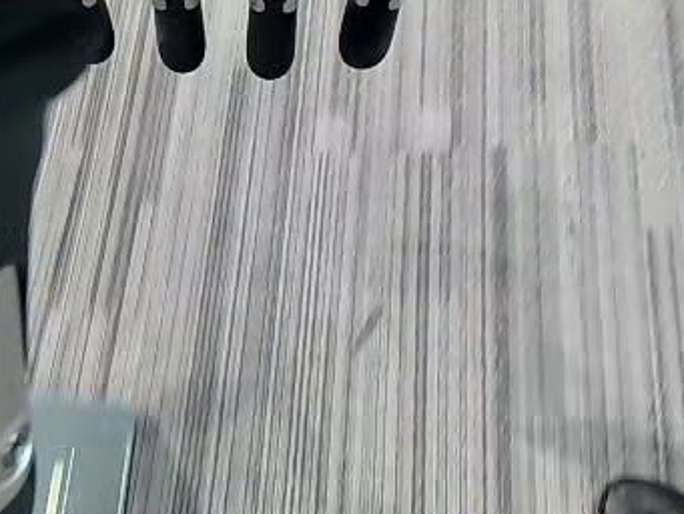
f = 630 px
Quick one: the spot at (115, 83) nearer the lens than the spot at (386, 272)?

Nope.

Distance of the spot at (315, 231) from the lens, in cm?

I'd estimate 66.8cm.

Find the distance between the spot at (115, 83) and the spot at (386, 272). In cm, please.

Estimated: 43.8cm.

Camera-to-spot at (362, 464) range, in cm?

59.7cm.

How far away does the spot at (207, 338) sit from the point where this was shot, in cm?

65.7cm or so.

